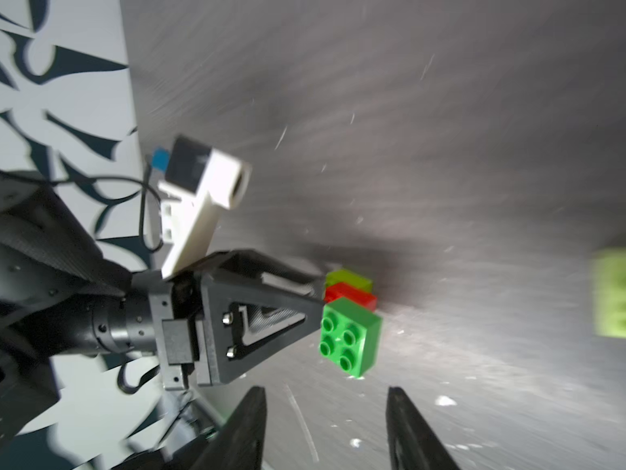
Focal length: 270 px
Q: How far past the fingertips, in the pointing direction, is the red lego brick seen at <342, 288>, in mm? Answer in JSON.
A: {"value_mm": 98}
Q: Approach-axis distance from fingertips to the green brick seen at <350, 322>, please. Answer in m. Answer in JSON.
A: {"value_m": 0.060}
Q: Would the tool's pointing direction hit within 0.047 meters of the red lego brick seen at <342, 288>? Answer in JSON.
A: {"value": true}
